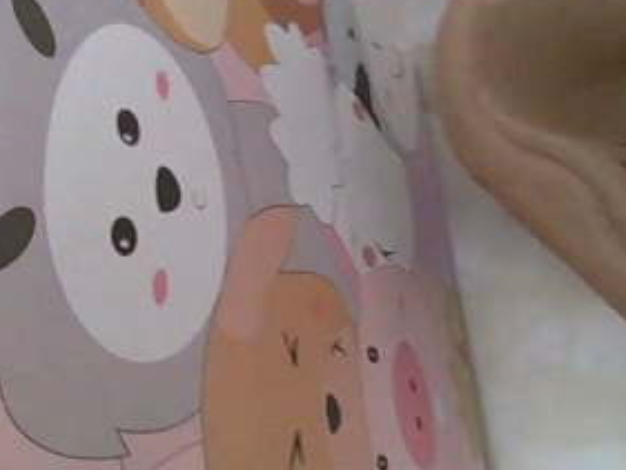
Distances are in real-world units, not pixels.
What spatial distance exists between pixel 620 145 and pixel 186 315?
118mm

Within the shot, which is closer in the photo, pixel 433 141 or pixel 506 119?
pixel 506 119

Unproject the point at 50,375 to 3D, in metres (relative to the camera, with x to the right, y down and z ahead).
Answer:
(-0.033, 0.017, 0.109)

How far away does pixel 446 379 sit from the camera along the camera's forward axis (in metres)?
0.224

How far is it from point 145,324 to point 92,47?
0.134 feet

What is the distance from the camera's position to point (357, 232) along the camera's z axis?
0.639 feet

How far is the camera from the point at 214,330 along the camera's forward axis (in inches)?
5.51

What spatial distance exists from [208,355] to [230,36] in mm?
61

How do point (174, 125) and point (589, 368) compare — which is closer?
point (174, 125)

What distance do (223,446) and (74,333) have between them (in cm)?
3.4

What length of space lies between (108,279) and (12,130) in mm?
24

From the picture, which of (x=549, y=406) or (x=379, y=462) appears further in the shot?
(x=549, y=406)

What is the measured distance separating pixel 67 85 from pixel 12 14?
0.012m

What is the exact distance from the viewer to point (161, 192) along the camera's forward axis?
0.134 m

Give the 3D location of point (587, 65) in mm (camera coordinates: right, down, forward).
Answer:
(63, -39, 202)

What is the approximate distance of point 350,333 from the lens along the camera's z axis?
0.181 meters

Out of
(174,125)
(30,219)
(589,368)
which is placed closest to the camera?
(30,219)

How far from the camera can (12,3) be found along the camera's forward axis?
11.4 centimetres

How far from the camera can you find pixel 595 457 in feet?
0.742

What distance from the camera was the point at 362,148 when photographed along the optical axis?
0.683ft

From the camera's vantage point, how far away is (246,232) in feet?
0.503

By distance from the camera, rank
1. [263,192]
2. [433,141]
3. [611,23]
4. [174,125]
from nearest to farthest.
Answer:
[174,125], [263,192], [611,23], [433,141]

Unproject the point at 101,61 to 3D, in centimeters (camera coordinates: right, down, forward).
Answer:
(-3.1, -2.6, 12.7)
